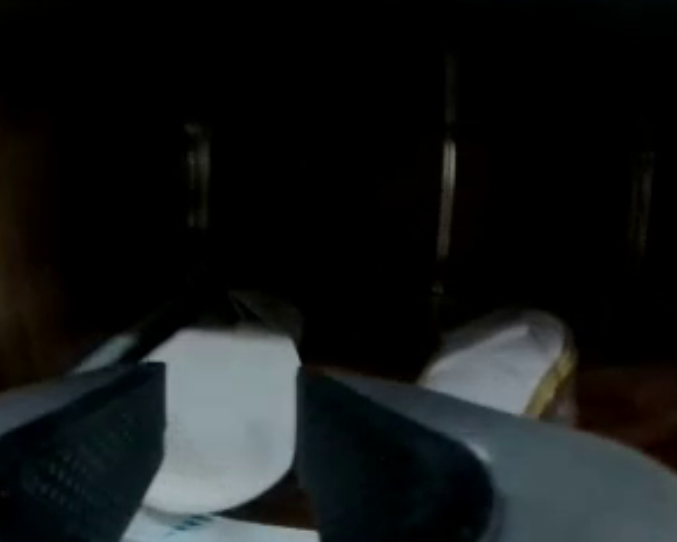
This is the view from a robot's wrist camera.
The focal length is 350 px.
Operator: Less than 20 cm from the camera: is that where point 512,374 is?
Robot: no
Operator: What's the camera depth reading for point 187,218? Tell me briefly.
Robot: I'd estimate 43.2 cm.
Operator: Compute the depth of point 201,155 in camera coordinates. Tell me briefly.
Robot: I'd say 41.4 cm.
Operator: How far apart are point 201,155 and point 187,218 in real space, point to point? Tell me briefly.
Robot: They're about 8.7 cm apart.
Operator: What's the camera's distance to point 204,146? Tell me briefly.
Robot: The depth is 41.0 cm.
